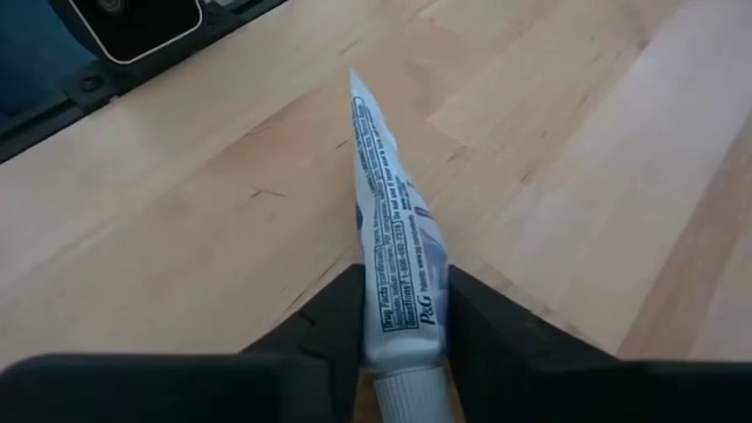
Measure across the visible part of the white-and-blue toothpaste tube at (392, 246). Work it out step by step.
Real size ≈ 2.0 cm
Edges: (362, 248), (443, 244)
Size in the image = √((443 - 362)² + (248 - 244)²) = 81 px
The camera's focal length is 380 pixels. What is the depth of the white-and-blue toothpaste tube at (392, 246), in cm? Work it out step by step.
Distance from the camera = focal length × real size / size in the image = 380 × 2.0 / 81 = 9.4 cm
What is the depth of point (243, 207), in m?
0.119
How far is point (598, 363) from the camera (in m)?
0.058
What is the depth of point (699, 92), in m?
0.140
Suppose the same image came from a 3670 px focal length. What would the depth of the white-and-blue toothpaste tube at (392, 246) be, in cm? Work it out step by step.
Distance from the camera = focal length × real size / size in the image = 3670 × 2.0 / 81 = 90.6 cm
